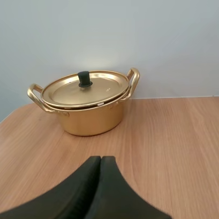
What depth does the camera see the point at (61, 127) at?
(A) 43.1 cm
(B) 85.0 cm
A
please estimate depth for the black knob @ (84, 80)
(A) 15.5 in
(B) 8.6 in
A
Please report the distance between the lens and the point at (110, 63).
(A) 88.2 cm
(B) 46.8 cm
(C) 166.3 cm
B
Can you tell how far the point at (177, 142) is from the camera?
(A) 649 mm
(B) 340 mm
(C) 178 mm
B
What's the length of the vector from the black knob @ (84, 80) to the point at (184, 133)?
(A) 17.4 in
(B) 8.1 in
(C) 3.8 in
B
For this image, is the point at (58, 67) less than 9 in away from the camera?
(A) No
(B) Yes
A
